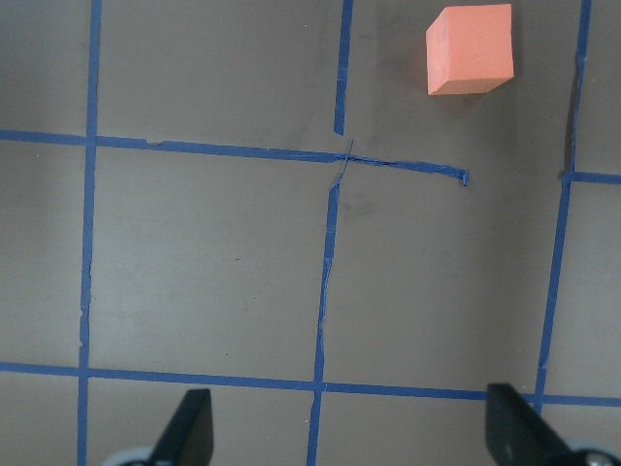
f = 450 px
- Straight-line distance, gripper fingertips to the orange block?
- Around 13.6 in
